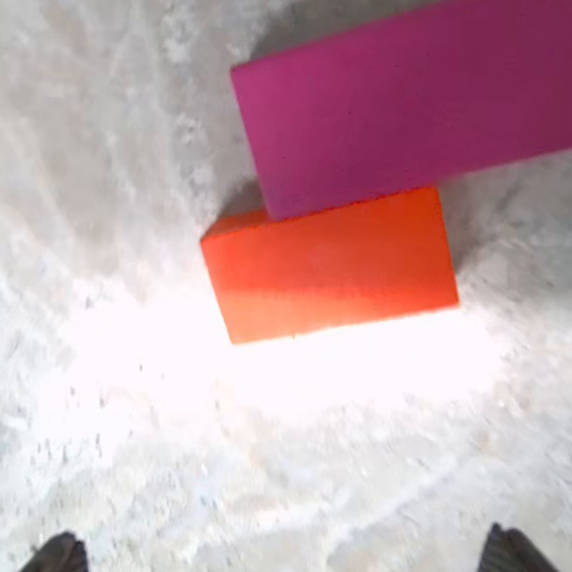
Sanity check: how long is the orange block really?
It's 4.9 centimeters long.

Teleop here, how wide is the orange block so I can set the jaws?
Around 2.3 centimeters across.

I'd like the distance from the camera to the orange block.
Approximately 12.2 centimeters.

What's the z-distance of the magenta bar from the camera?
Roughly 10.8 centimeters from the viewpoint.

